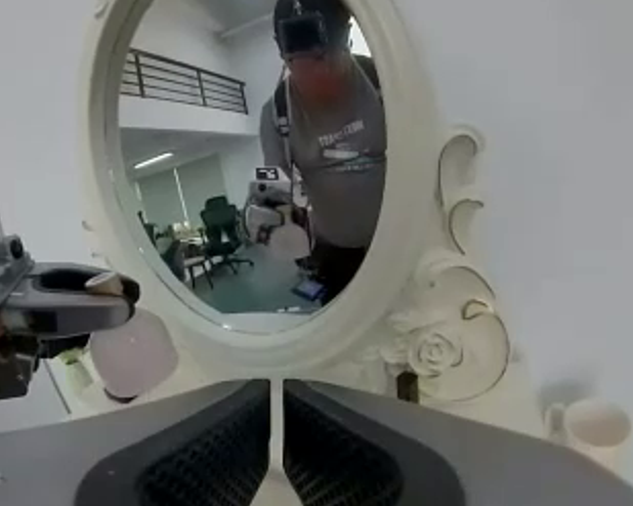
[request] Give me the depth of the spot at pixel column 66, row 371. I need it in centimetres. Use a full sentence.
[reply] The distance from the camera to the spot at pixel column 66, row 371 is 56.5 cm.
[request] Estimate depth: the bottle at pixel column 134, row 353. I need it in centimetres. Use a full sentence.
[reply] In this image, the depth of the bottle at pixel column 134, row 353 is roughly 24.7 cm.
[request] Where along the depth axis is the spot at pixel column 533, row 296, counting from the camera? I need it in centimetres. Use a full sentence.
[reply] The distance between the camera and the spot at pixel column 533, row 296 comes out to 32.2 cm.
[request] Which sits further from the lens, the spot at pixel column 66, row 310 or the spot at pixel column 328, row 9? Use a full sentence.
[reply] Of the spot at pixel column 328, row 9 and the spot at pixel column 66, row 310, the camera is farther from the spot at pixel column 328, row 9.
[request] camera distance: the spot at pixel column 341, row 236 less than the spot at pixel column 394, row 46?
[reply] No.
[request] What's the distance to the spot at pixel column 171, row 275 from the camera position? I need it in centimetres. Use a full sentence.
[reply] The spot at pixel column 171, row 275 appears at a camera distance of 52.8 cm.
